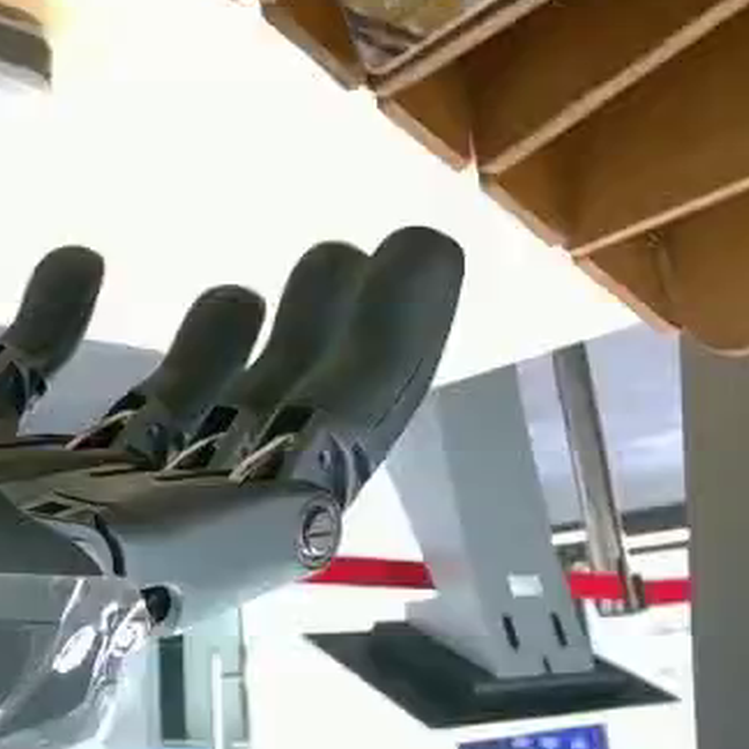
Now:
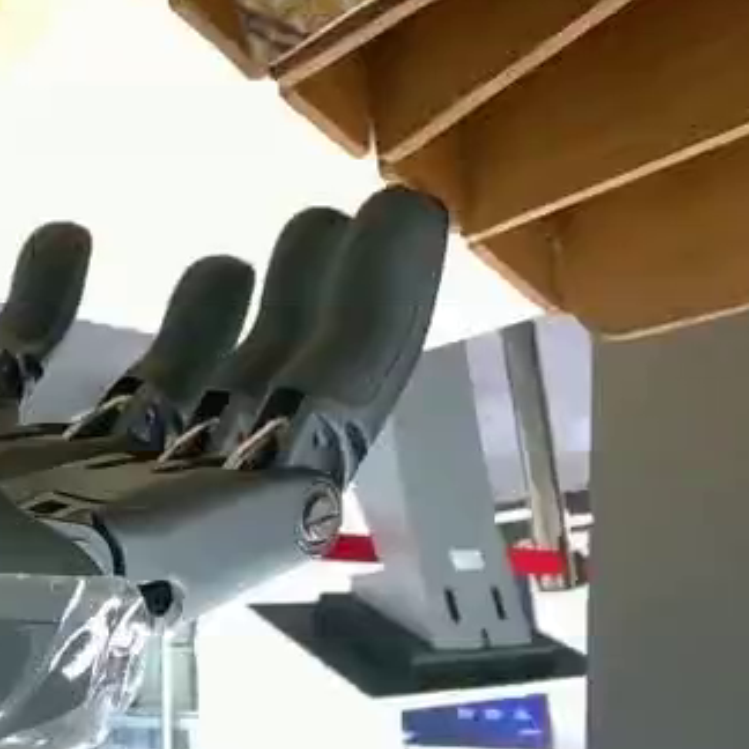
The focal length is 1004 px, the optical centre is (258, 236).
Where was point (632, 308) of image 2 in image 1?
[744, 322]
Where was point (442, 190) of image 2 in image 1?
[541, 203]
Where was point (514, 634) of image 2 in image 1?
[575, 662]
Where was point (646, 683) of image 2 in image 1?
out of view
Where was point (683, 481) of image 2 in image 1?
out of view
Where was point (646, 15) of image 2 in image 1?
out of view
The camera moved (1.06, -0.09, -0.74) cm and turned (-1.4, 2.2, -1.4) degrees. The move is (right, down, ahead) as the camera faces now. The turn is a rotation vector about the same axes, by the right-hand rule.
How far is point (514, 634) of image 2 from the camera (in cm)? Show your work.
Same point in image 1: (575, 662)
Lens distortion: small
Corrected for the turn = (575, 662) rotated by (1.4, -2.2, 1.4) degrees = (520, 636)
Shift in x = 520 - 514 = 6 px, too small to triangulate
Depth by eye ≈ 144.4 cm
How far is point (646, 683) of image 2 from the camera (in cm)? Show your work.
Same point in image 1: out of view, so can't triangulate
Depth by eye ≈ 25.4 cm
